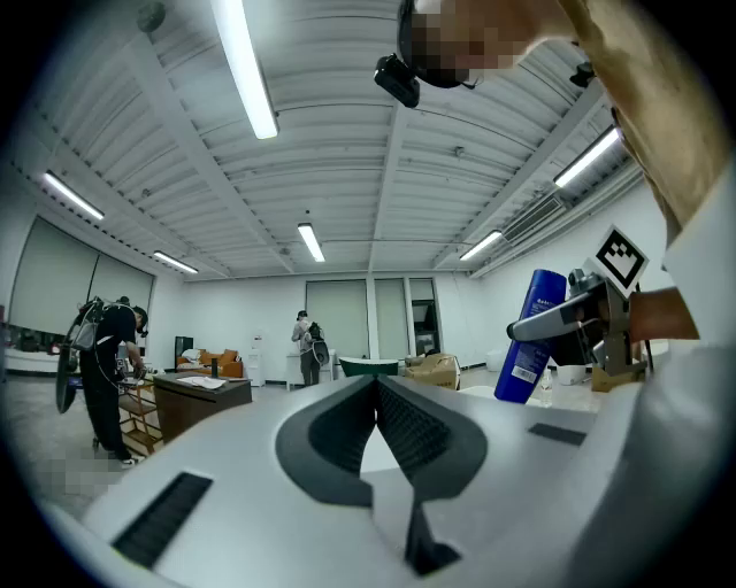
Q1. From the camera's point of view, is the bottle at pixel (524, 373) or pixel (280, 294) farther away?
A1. It would be pixel (280, 294).

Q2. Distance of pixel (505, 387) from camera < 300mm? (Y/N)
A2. Y

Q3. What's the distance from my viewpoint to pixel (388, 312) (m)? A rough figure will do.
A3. Estimated at 4.26m.

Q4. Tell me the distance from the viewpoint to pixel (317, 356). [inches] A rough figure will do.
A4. 119in or so.

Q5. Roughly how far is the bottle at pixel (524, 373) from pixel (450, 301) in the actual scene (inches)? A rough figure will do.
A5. 183in

